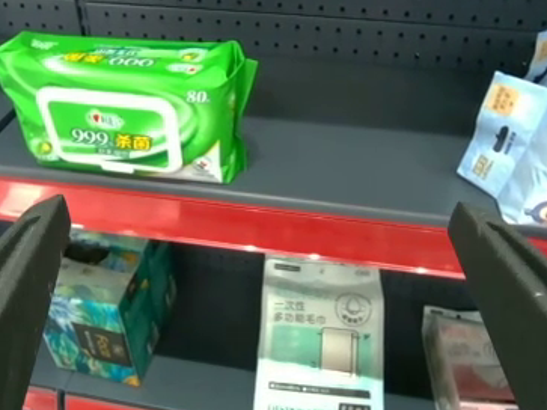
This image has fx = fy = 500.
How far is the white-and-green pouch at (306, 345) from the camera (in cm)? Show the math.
Actual size ~ 17.0 cm
Opposite edges: (260, 342), (383, 352)
Apparent size = sqrt((383 - 260)**2 + (352 - 342)**2) = 123 px
Depth = focal length * actual size / apparent size = 500 * 17.0 / 123 = 69.1 cm
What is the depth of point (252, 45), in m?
0.629
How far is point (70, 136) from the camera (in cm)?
41.2
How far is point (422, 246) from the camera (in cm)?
39.3
